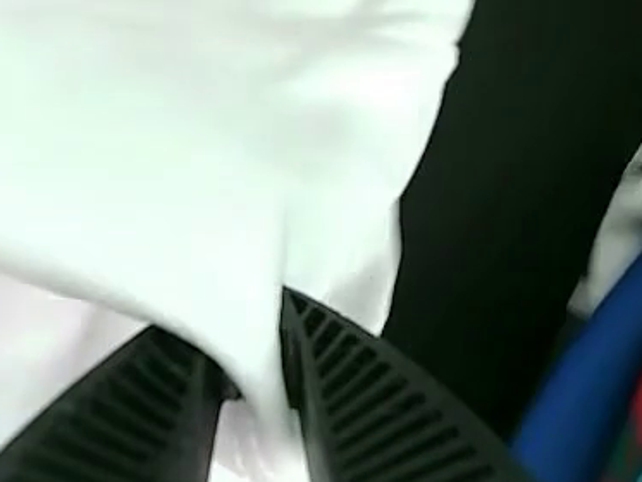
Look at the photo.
### Distance of the spot at pixel (x=443, y=164) from camera < 50 centimeters?
Yes.

### Estimate how far from the lens the spot at pixel (x=216, y=372) is.
11.8 centimeters.

### If I'm looking through this camera, how far away is the spot at pixel (x=444, y=403)?
10.3 centimeters.

### Range to the spot at pixel (x=575, y=6)?
22.0 centimeters.

### Compute the norm of the vector from the spot at pixel (x=444, y=403) to the spot at pixel (x=362, y=470).
1.6 centimeters.

### So how far is the spot at pixel (x=604, y=245) from the spot at pixel (x=575, y=6)?
7.0 centimeters.

### Give the depth of the spot at pixel (x=604, y=245) relative to the camera.
22.8 centimeters.

